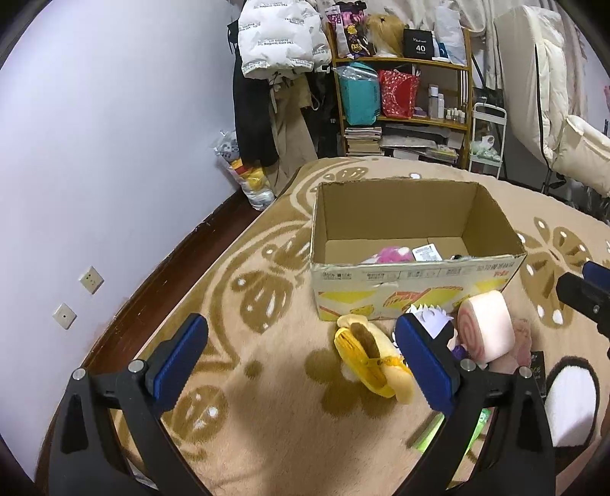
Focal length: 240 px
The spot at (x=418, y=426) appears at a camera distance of 16.5 cm.
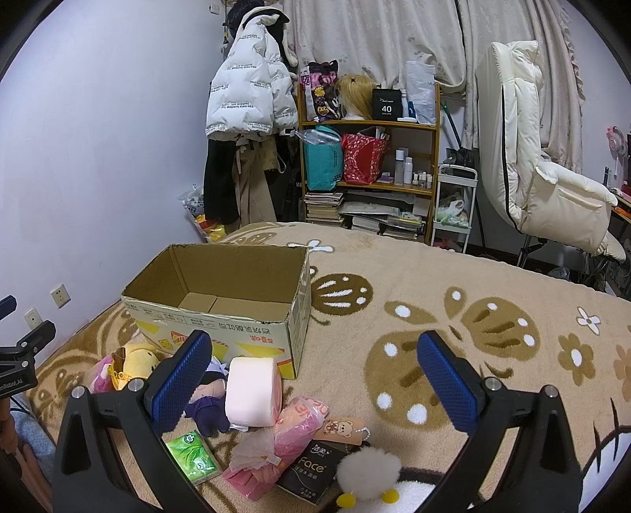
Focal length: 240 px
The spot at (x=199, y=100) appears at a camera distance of 109.2 cm.
